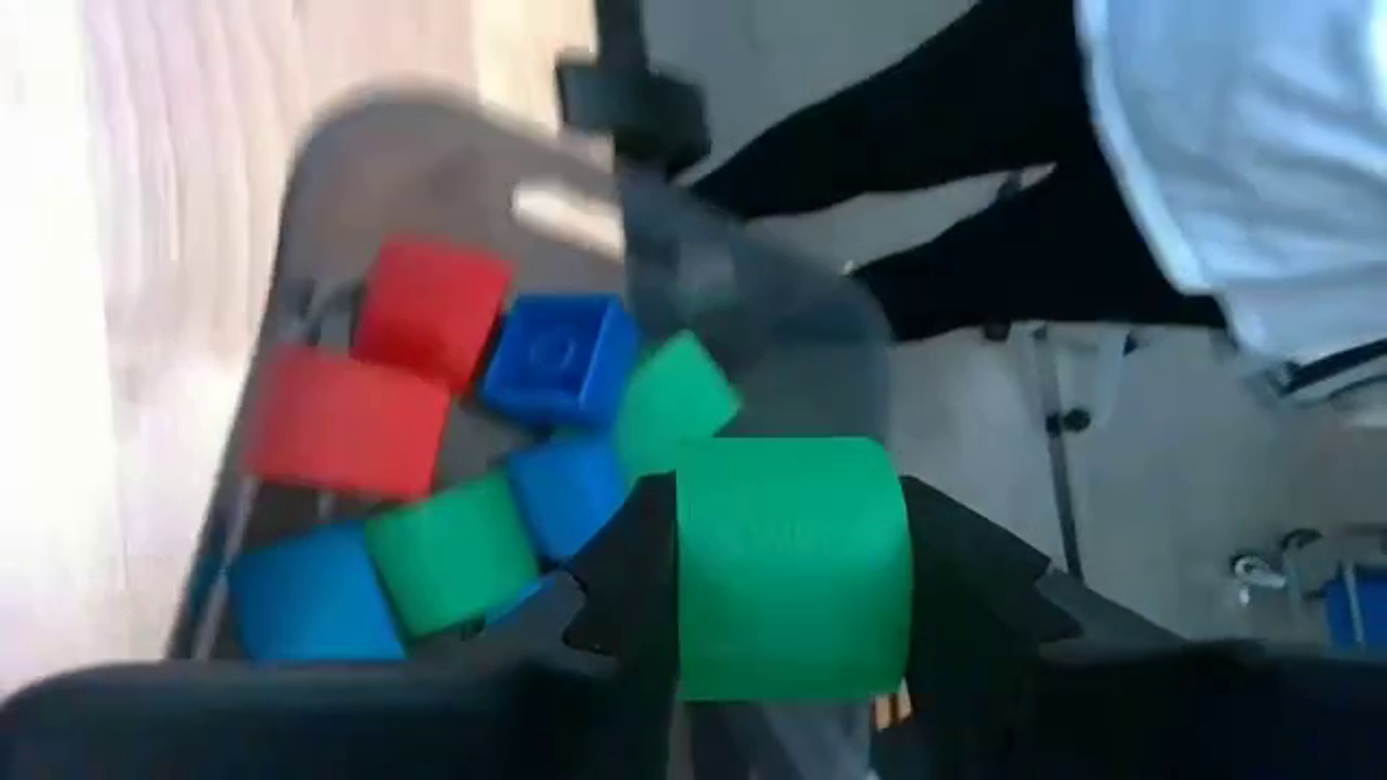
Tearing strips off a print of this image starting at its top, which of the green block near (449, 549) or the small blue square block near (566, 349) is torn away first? the small blue square block
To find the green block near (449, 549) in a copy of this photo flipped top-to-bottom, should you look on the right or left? left
